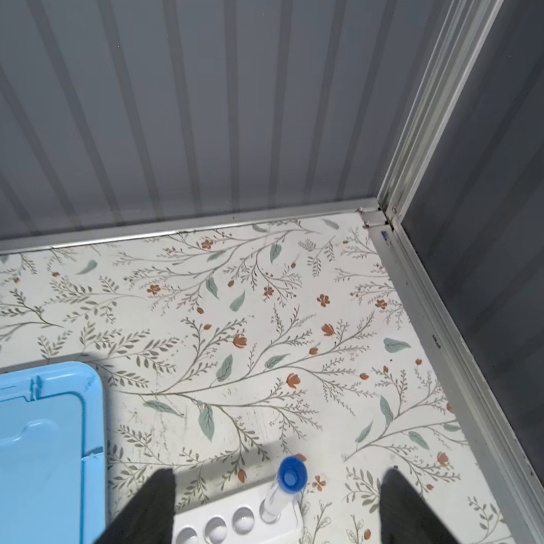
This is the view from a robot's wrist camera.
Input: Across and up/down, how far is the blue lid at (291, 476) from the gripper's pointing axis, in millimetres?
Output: right by 8, then down by 72
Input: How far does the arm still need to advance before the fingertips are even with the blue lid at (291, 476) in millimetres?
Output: 56
